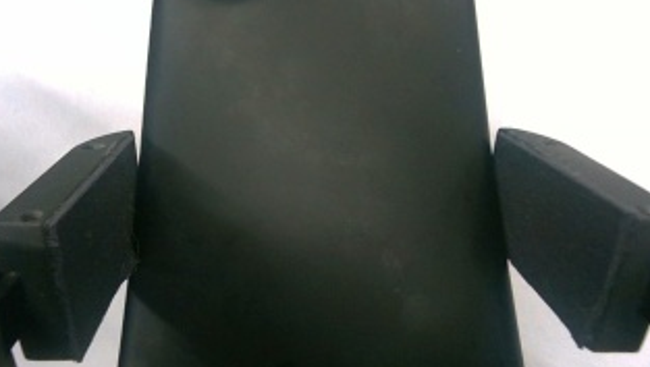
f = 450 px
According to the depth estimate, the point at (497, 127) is 188mm from the camera.
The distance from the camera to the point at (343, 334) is 96mm.
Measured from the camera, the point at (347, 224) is 100mm away.
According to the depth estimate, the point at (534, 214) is 92mm from the camera.
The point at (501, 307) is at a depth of 99mm.
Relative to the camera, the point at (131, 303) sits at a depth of 97mm.
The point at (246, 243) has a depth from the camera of 99mm.
